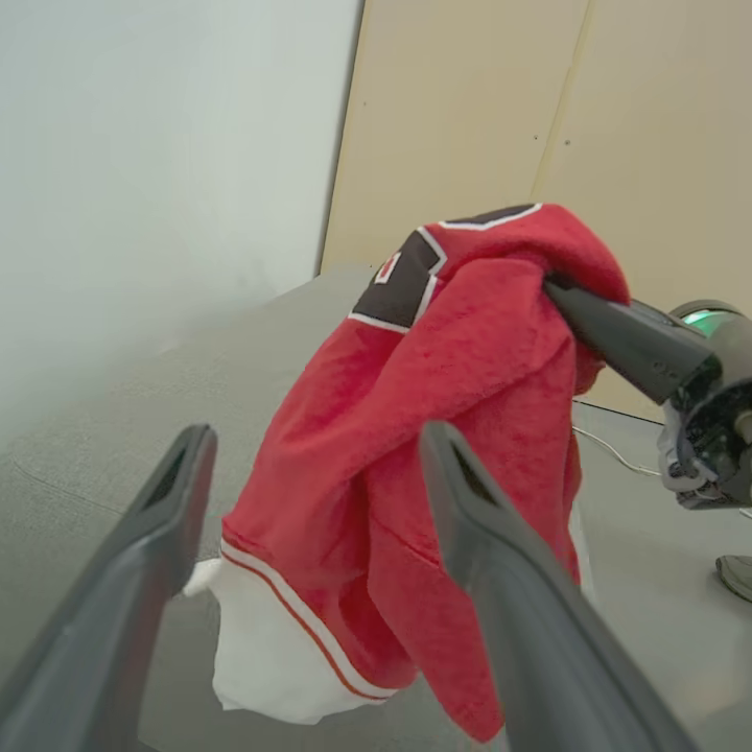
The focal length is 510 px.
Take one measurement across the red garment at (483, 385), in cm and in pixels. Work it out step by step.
True size ≈ 23.3 cm
Edge pixels: (335, 673), (571, 214)
Size in the image = √((571 − 335)² + (673 − 214)²) = 516 px
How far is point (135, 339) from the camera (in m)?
0.92
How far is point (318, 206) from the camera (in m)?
1.50
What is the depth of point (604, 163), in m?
1.26
